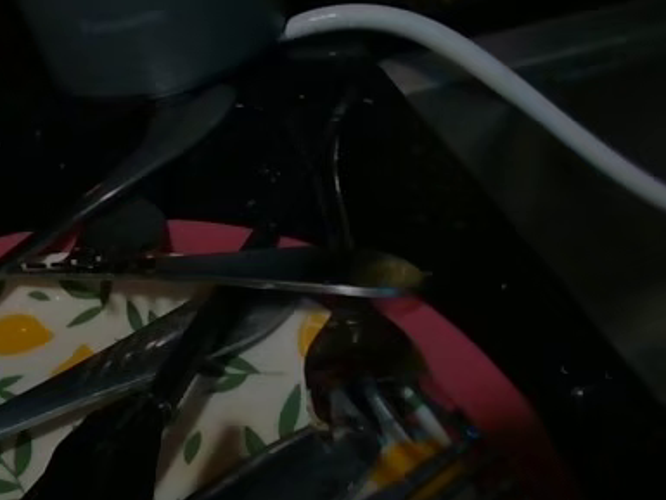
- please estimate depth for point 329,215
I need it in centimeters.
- approx. 21 centimeters
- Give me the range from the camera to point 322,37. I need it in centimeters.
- approx. 31 centimeters
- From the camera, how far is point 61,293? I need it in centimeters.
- approx. 16 centimeters
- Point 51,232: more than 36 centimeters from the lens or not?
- no
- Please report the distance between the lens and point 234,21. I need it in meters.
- approx. 0.28 meters
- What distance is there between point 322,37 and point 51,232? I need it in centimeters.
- approx. 18 centimeters
